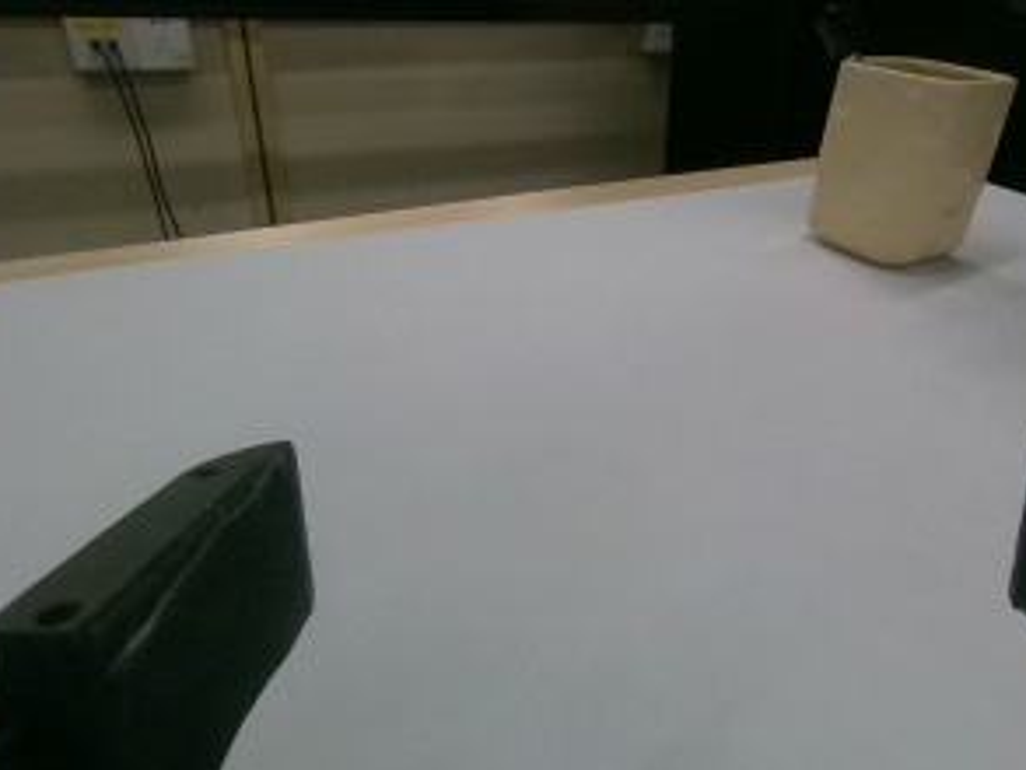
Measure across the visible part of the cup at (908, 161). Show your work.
Actual size ~ 9.7 cm
Edges: (824, 140), (984, 180)
Apparent size = sqrt((984 - 824)**2 + (180 - 140)**2) = 165 px
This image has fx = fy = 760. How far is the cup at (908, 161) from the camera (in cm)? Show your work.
Distance = focal length * actual size / apparent size = 760 * 9.7 / 165 = 44.7 cm
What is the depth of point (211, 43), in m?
1.269
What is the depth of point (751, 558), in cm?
24.0
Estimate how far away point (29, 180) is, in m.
1.205
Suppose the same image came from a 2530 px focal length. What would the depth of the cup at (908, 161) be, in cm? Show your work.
Distance = focal length * actual size / apparent size = 2530 * 9.7 / 165 = 148.7 cm
